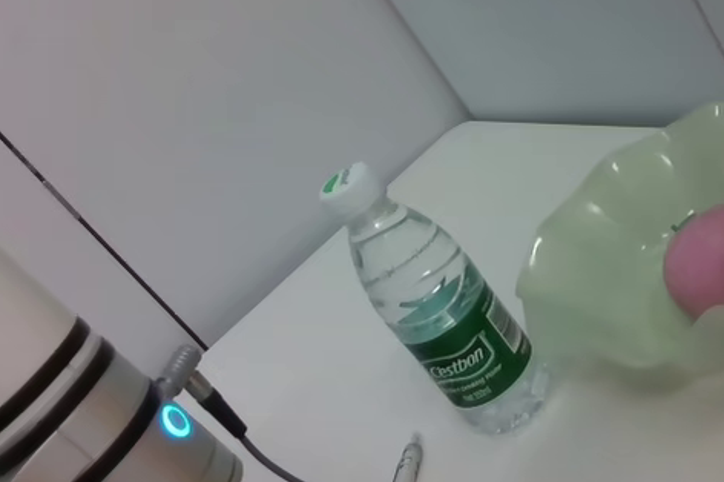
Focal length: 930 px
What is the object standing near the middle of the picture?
A plastic water bottle

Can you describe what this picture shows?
A clear water bottle with a green label stands on a white table beside a pale green wavy-edged bowl holding a pink fruit, with part of a white robot arm at the lower left.

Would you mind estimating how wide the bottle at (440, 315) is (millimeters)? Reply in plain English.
Roughly 59 mm.

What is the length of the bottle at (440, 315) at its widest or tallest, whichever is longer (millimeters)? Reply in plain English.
I make the bottle at (440, 315) about 181 mm.

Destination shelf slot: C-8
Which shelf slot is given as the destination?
C-8

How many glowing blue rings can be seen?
There is one glowing blue ring.

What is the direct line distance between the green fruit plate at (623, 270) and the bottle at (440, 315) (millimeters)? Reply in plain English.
Straight line: 136 mm.

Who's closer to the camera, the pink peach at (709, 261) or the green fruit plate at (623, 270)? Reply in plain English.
Pretty sure it's the pink peach.

